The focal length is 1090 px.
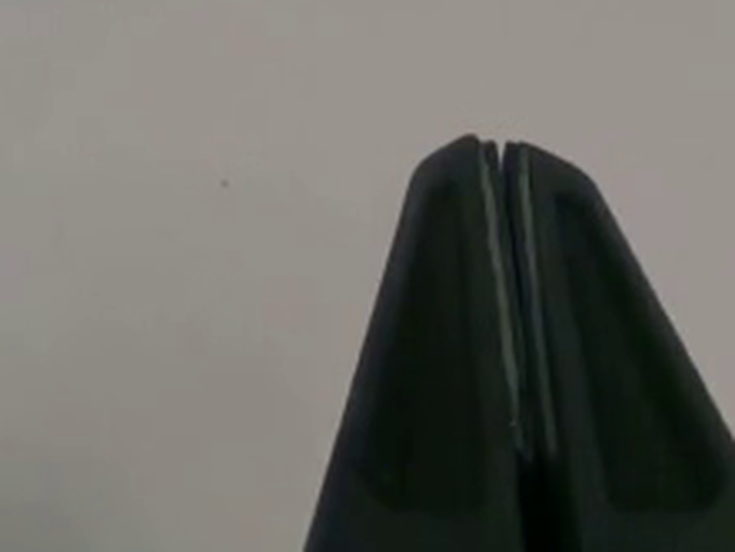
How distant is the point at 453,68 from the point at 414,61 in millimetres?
17

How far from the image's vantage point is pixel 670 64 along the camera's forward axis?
423mm

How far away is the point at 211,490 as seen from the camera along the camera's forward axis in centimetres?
34.1

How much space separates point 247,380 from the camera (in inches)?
14.26

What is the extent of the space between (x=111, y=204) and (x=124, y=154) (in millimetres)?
26

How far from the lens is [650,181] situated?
0.389 m

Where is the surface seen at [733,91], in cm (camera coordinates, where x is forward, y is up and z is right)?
(41.0, 7.1, 14.2)

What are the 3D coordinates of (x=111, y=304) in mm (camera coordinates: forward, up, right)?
(389, -9, -88)

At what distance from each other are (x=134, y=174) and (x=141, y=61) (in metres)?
0.066

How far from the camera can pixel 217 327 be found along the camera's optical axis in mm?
376

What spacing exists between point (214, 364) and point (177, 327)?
0.070 ft

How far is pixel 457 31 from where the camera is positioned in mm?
450

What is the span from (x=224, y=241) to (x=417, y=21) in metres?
0.134

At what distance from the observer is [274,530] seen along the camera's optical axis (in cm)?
33.1

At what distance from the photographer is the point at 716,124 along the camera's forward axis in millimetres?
400

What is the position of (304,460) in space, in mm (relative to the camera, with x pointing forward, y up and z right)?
(343, -56, -18)

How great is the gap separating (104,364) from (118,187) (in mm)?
79

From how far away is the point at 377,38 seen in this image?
17.90 inches
